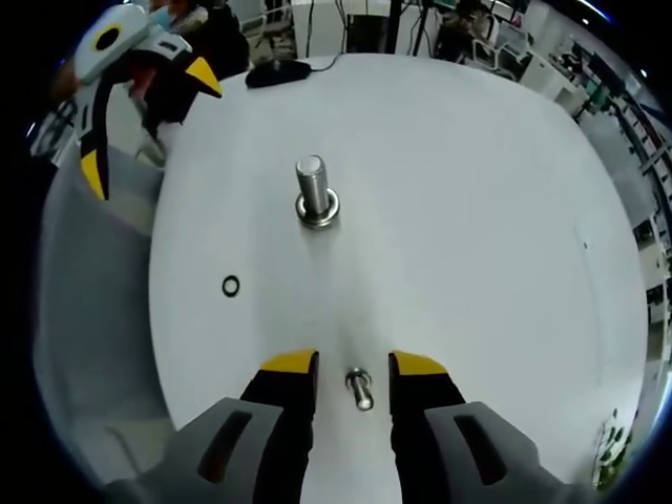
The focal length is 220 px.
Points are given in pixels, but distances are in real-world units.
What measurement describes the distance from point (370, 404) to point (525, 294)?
0.191 metres

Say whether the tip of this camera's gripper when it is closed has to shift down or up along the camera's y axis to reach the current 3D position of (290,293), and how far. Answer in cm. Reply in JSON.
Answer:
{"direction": "up", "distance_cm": 3.3}

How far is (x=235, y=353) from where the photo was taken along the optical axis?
157 millimetres

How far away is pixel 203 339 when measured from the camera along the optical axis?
0.160 metres

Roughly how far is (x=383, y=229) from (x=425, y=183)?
72 millimetres

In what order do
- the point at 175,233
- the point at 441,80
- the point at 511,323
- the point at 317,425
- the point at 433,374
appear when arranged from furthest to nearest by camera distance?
the point at 441,80 > the point at 175,233 > the point at 511,323 > the point at 317,425 > the point at 433,374

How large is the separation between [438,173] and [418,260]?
4.08 inches

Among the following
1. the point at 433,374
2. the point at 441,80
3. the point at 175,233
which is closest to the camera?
the point at 433,374

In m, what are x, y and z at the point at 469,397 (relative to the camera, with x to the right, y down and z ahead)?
(0.111, 0.123, 0.144)

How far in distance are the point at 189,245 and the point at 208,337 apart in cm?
9.4

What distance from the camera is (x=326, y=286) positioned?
175mm

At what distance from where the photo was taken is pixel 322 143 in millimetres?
221

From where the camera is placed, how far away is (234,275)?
177 mm

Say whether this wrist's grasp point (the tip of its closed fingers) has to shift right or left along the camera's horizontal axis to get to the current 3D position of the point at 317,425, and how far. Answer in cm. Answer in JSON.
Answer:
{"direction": "left", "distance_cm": 2.5}

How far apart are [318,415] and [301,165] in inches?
7.22

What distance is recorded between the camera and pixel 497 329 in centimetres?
16.2

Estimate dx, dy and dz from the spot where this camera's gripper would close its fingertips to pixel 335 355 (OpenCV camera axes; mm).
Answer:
(-10, 13, 33)

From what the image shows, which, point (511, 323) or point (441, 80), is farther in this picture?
point (441, 80)

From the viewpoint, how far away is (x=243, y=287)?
0.174 m

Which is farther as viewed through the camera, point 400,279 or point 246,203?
point 246,203

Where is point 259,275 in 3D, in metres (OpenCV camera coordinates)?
(-0.070, 0.015, 0.177)

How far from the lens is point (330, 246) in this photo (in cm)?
18.5

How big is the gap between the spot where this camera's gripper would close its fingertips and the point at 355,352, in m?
0.036

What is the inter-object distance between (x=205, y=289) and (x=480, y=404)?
21.0 cm

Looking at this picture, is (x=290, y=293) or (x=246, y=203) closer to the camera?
(x=290, y=293)

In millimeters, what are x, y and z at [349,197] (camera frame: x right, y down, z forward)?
(5, -54, 199)

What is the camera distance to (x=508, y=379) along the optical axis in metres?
0.146
